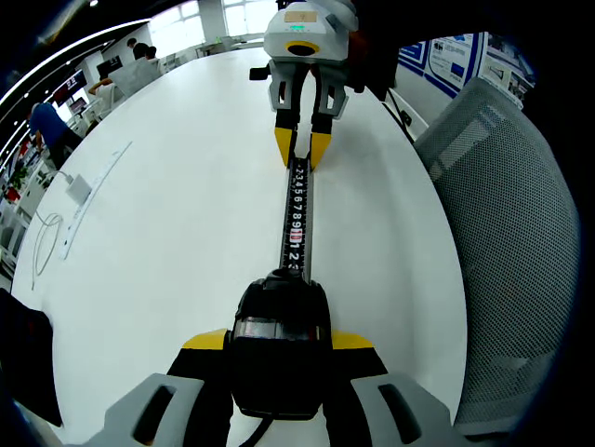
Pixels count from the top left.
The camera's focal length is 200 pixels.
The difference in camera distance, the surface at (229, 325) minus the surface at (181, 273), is -2.2 centimeters.
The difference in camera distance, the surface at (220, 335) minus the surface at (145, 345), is -4.0 centimeters.
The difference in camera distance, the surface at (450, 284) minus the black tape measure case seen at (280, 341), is 7.9 centimeters.
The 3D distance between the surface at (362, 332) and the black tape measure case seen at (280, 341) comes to 10.0 centimeters.
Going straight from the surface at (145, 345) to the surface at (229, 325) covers 9.5 centimeters.
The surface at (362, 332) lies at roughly 14.0 centimeters from the camera.
